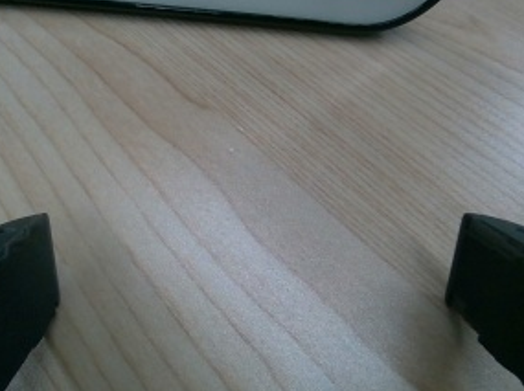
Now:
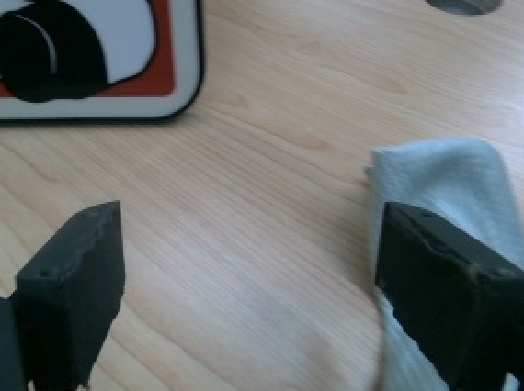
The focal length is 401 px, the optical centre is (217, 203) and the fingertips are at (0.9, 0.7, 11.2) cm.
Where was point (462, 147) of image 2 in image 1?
out of view
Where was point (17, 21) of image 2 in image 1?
out of view
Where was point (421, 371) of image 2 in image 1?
out of view
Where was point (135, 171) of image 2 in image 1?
[330, 109]
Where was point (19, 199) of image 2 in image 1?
[152, 127]
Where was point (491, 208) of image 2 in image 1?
out of view
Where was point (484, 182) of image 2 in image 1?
out of view
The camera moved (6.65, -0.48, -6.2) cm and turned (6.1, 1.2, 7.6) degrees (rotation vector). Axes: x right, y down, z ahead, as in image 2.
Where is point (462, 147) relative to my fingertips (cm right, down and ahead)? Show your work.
Match in image 1: out of view, so can't triangulate
Depth by eye ≈ 14.2 cm
Right of the camera = (x - centre x) * depth / focal length = (462 - 217) * 14.2 / 401 = 8.7 cm
Down from the camera = (y - centre y) * depth / focal length = (147 - 203) * 14.2 / 401 = -2.0 cm
From the fingertips = (right, down, depth) - fingertips = (8.7, -2.0, 14.2) - (0.9, 0.7, 11.2) = (7.8, -2.7, 3.0) cm
Is that point where the fingertips would close? no
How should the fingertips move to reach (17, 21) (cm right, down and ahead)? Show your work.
Match in image 1: out of view, so can't triangulate
Depth by eye ≈ 17.3 cm
Right of the camera ≈ -8.7 cm
Down from the camera ≈ -8.0 cm
From the fingertips = (right, down, depth) - fingertips = (-8.7, -8.0, 17.3) - (0.9, 0.7, 11.2) = (-9.6, -8.7, 6.1) cm
Is that point where the fingertips would close? no
